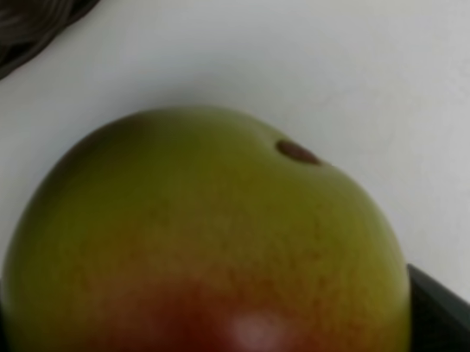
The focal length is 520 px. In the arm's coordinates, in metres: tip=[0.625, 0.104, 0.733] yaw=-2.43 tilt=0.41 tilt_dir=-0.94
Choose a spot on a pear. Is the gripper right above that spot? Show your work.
Pear: pixel (206, 238)
Going straight down, the gripper lands at: (213, 282)
Error right in the picture ~ -0.004 m
Error up in the picture ~ 0.018 m
Picture right, in the arm's axes = (cos(yaw), sin(yaw)) = (cos(-2.43), sin(-2.43)) = (-0.757, -0.653)
Picture up, in the arm's axes = (-sin(yaw), cos(yaw)) = (0.653, -0.757)
Move = error right * picture right + error up * picture up = -0.004 * (-0.757, -0.653) + 0.018 * (0.653, -0.757) = (0.015, -0.011) m
New position = tip + move = (0.625, 0.104) + (0.015, -0.011) = (0.640, 0.093) m
Length of the move = sqrt(0.015**2 + (-0.011)**2) = 0.019 m
Lined up (within 0.02 m)? 0.019 < 0.02, so yes
